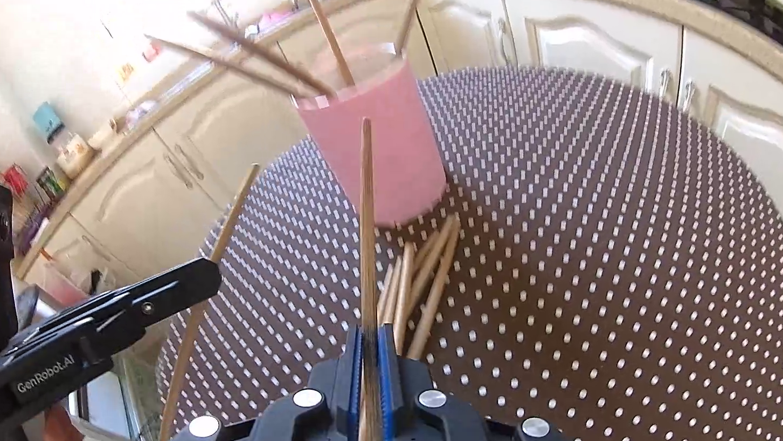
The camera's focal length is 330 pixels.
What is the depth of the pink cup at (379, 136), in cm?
22.8
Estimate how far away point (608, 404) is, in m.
0.12
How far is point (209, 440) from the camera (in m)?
0.06
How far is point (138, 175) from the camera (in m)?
0.81
